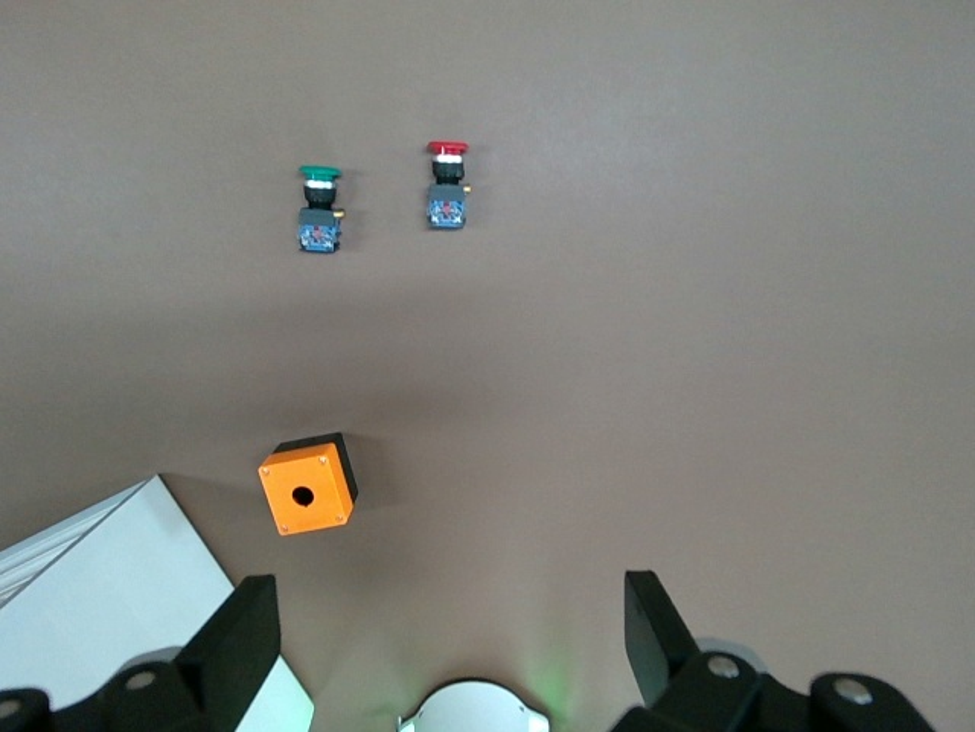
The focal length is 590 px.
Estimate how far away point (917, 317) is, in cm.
61.5
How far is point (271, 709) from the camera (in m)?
0.647
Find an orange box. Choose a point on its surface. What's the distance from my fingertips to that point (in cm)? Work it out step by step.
Where the fingertips would meet: pixel (452, 583), depth ≈ 16.4 cm
Orange box: pixel (306, 476), depth ≈ 58.9 cm
Ahead = object depth − fingertip depth = 58.9 − 16.4 = 42.5 cm
Right of the fingertips ≈ -17.3 cm
Down from the fingertips ≈ 4.8 cm
Total distance = √(ahead² + right² + down²) = √(42.5² + (-17.3)² + 4.8²) = 46.1 cm
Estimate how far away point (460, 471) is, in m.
0.657
